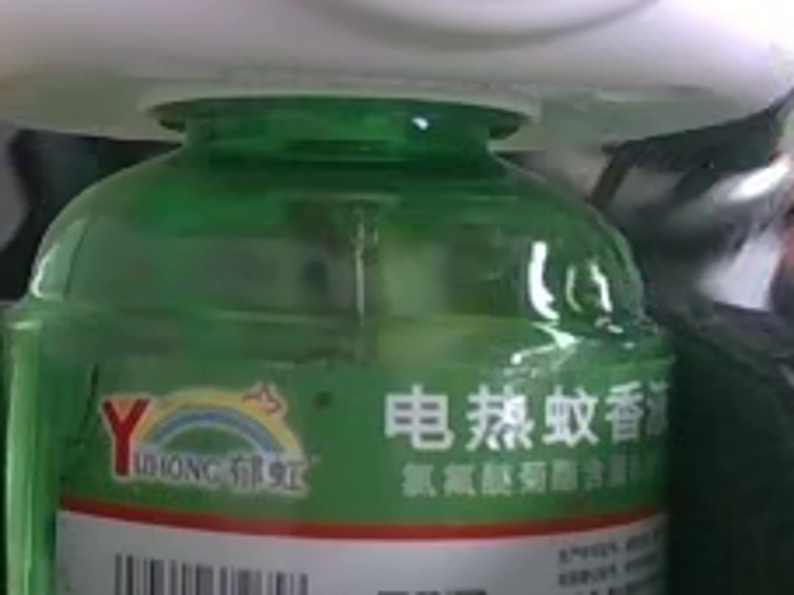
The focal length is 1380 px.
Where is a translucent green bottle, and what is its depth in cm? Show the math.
Pixel: (337, 372)
Opposite edges: (12, 440), (662, 457)
Size in the image = sqrt((662 - 12)^2 + (457 - 440)^2) = 650 px
Real size ≈ 4.0 cm
Distance from the camera = focal length * real size / size in the image = 1380 * 4.0 / 650 = 8.5 cm
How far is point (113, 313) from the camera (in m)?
0.085
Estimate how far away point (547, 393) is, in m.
0.079
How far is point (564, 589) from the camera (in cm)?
7.8
